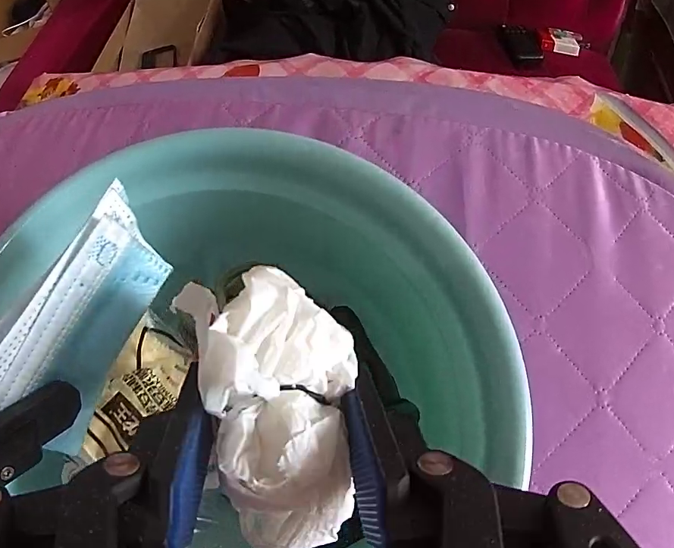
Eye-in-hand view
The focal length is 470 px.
### Please tell me the depth of pixel (73, 333) as seen from the camera. Round it. Answer in a sentence.
It's about 0.13 metres away.

### Guess how far pixel (326, 21) is from the lens. Round it. Answer in a sentence.
The depth is 0.71 metres.

### Is pixel (278, 471) nearer the camera than pixel (474, 362), or is it the reverse? Tell me briefly.
Going with pixel (278, 471).

### How far is pixel (482, 508) from where the picture was taken? Round it. Tell me briefly.
Looks like 0.07 metres.

### How far back is pixel (22, 30) relative to pixel (482, 364), as seen by the camera? Round it. Tell me briefly.
by 0.66 metres

### Estimate, in the real 3D scene, the distance from pixel (482, 364) to pixel (278, 471). Round it. Tell me briefly.
Around 0.10 metres.

